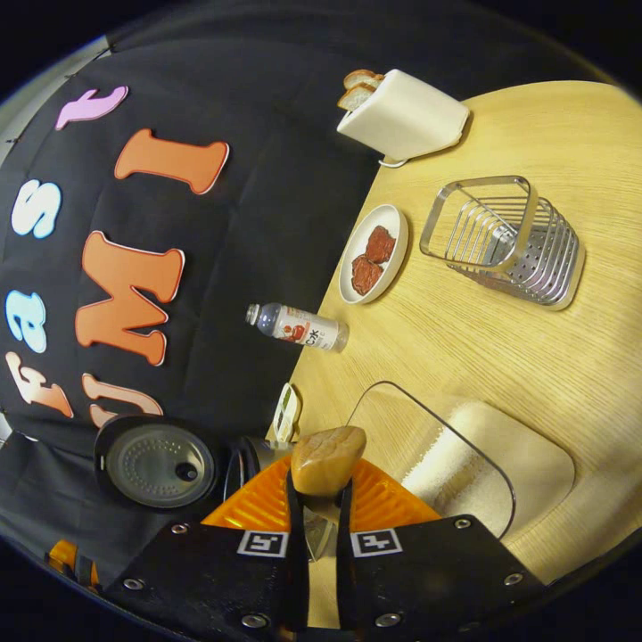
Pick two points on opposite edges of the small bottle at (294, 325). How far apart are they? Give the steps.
True size ≈ 18.4 cm
Edge pixels: (246, 312), (347, 341)
Size in the image = √((347 − 246)² + (341 − 312)²) = 105 px
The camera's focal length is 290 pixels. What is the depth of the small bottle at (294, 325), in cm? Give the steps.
Distance = focal length × true size / size in the image = 290 × 18.4 / 105 = 50.8 cm
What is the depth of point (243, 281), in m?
0.675
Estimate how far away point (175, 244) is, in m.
0.595
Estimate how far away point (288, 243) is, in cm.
65.8
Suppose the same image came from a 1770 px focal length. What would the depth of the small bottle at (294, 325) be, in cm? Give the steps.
Distance = focal length × true size / size in the image = 1770 × 18.4 / 105 = 310.2 cm
